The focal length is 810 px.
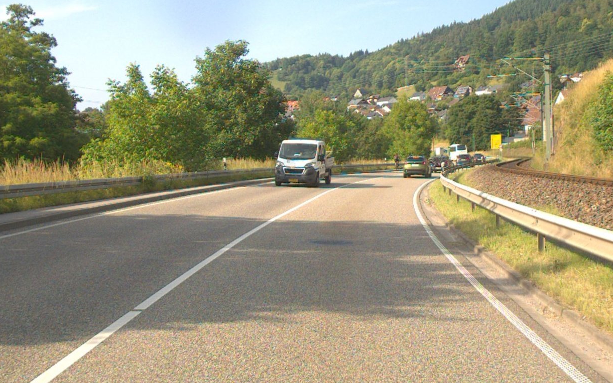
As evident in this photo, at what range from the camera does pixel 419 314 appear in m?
8.12

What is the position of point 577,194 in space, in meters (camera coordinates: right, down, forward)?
(6.39, 0.07, 18.92)

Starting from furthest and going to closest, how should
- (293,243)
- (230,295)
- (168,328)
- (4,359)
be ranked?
(293,243)
(230,295)
(168,328)
(4,359)

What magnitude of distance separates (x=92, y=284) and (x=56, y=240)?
15.4 feet

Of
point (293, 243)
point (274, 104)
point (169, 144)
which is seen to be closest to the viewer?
point (293, 243)

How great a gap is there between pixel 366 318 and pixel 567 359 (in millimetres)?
2104

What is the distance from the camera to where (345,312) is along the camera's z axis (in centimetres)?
816

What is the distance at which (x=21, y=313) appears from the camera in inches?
304

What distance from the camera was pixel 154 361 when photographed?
6.12 meters

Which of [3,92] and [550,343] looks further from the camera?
[3,92]

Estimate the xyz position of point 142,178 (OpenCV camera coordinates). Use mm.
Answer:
(-5918, -441, 29706)

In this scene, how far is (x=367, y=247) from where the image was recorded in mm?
14033

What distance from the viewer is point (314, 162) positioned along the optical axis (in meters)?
39.2

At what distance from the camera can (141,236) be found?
593 inches

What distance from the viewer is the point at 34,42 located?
5467 cm

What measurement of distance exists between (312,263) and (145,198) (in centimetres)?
1357

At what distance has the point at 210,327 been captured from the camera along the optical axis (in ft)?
24.3

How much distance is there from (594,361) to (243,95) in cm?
4888

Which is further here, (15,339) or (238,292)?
(238,292)

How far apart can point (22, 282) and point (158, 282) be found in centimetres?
153

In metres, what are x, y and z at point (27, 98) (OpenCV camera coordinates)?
(-17.46, -5.58, 51.41)

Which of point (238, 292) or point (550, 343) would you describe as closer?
point (550, 343)

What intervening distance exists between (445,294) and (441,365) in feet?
10.4
